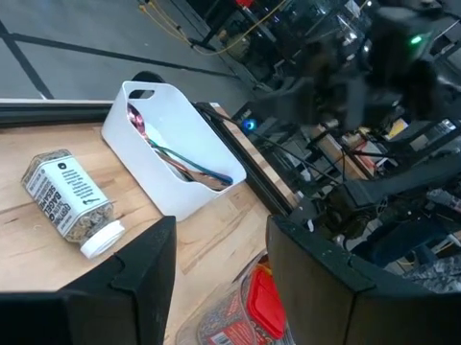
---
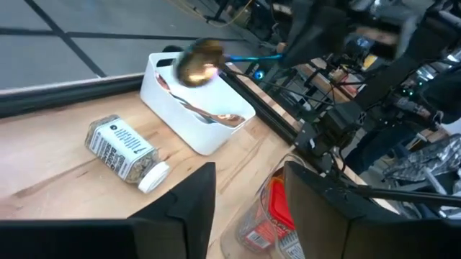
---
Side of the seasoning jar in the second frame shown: left.
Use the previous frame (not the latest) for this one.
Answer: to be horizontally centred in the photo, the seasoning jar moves right.
